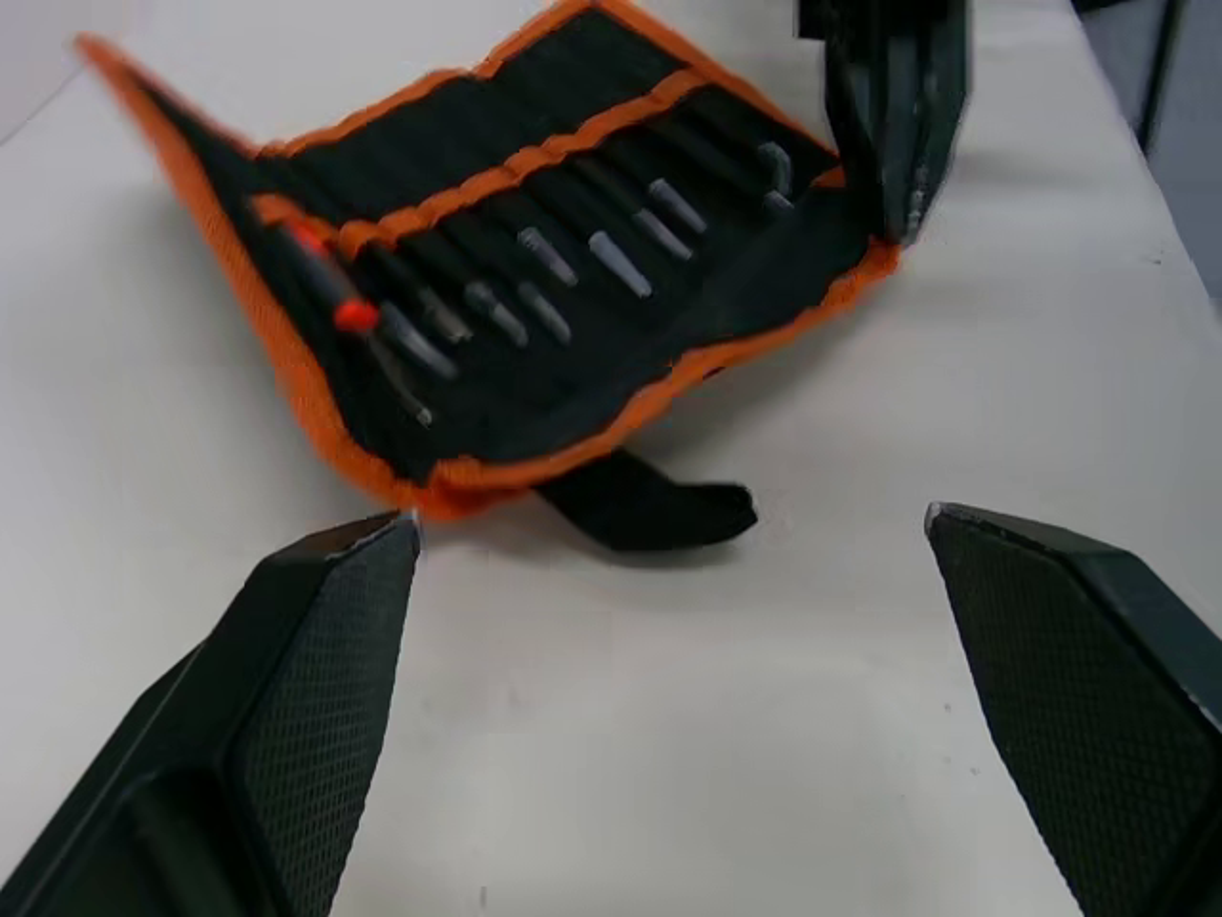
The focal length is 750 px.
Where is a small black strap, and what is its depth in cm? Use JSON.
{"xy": [617, 497], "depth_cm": 17.2}
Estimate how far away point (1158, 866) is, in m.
0.060
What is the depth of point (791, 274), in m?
0.193
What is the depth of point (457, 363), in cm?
19.6
